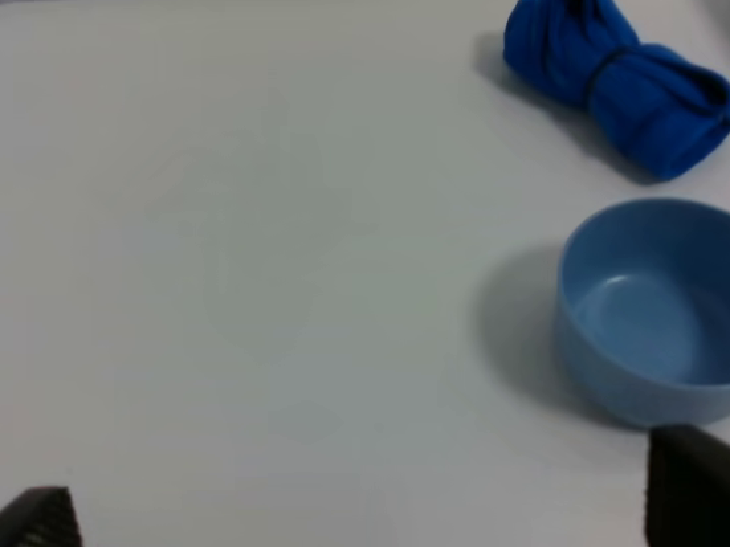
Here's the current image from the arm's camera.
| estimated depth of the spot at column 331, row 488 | 37 cm. |
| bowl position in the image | column 664, row 311 |
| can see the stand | Nope. |
